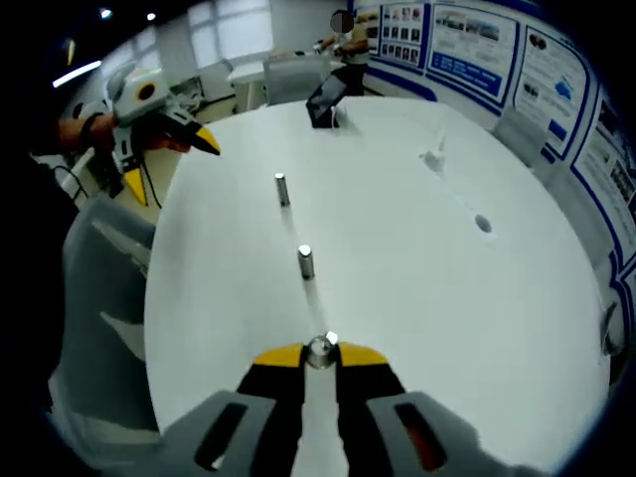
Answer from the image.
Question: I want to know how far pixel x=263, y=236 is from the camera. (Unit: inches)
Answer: Maybe 11.5 in.

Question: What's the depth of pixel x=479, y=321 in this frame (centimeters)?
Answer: About 21.0 cm from the camera.

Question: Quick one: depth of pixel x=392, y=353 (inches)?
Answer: Estimated at 7.9 in.

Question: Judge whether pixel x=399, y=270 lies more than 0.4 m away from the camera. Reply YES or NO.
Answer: NO.

